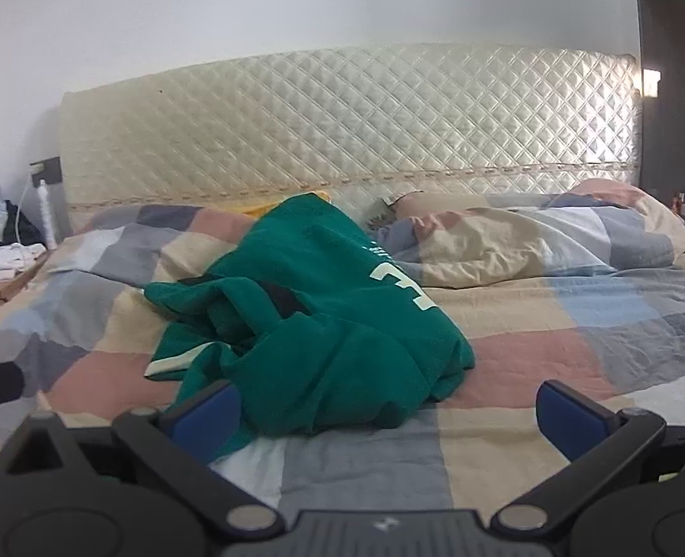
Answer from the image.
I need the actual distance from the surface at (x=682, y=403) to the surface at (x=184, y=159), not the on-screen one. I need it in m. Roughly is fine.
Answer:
1.26 meters.
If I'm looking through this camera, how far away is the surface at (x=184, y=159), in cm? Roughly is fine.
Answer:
122 centimeters.
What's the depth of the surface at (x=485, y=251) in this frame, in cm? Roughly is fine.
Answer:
85 centimeters.
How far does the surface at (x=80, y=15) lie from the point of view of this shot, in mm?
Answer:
1169 millimeters.
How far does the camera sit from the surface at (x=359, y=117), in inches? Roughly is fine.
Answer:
46 inches.
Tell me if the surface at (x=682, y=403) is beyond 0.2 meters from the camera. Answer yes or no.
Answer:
Yes.
